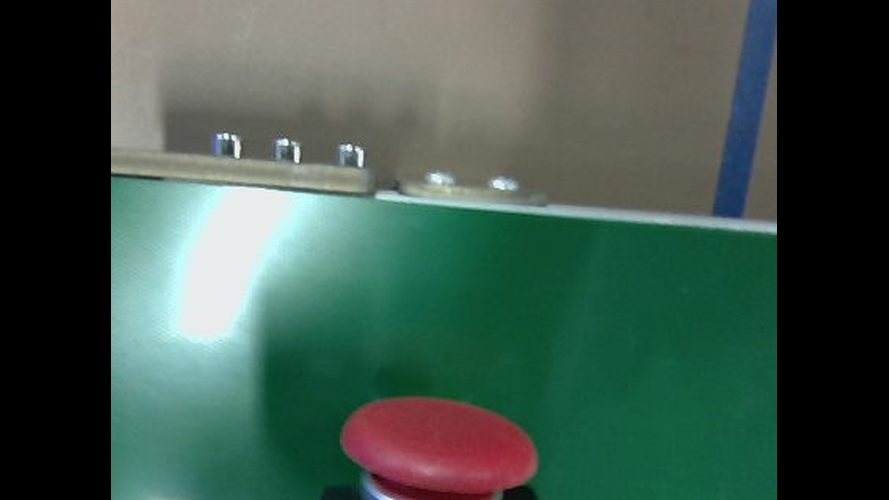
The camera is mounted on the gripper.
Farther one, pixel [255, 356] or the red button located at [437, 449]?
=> pixel [255, 356]
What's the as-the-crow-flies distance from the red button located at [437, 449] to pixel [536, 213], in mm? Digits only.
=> 60
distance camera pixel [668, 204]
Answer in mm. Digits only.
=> 244
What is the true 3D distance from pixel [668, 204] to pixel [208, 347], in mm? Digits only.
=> 154
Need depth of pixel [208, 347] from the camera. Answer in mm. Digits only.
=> 169
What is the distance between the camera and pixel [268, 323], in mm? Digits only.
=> 170
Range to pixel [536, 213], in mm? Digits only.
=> 173
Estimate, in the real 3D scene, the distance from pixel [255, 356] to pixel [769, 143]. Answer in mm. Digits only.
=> 178
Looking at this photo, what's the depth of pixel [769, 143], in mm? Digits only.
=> 245
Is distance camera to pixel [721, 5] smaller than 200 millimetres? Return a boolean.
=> false
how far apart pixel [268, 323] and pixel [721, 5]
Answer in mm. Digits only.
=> 174
